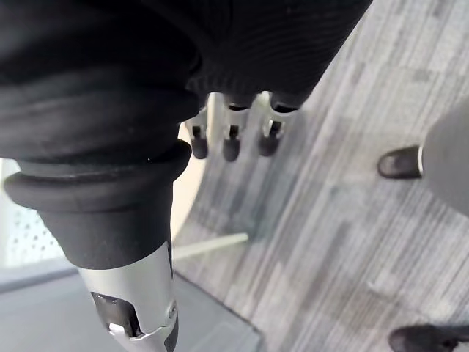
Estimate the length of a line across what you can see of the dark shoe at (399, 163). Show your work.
Real size ≈ 6.6 cm
Edge pixels: (399, 148), (400, 178)
Size in the image = √((400 − 399)² + (178 − 148)²) = 30 px
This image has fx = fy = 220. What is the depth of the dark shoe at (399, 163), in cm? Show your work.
Distance = focal length × real size / size in the image = 220 × 6.6 / 30 = 48.4 cm
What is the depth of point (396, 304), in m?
0.528
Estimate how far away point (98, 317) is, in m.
0.471
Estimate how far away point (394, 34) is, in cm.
50.6
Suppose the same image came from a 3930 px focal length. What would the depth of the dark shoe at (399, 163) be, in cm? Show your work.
Distance = focal length × real size / size in the image = 3930 × 6.6 / 30 = 864.6 cm
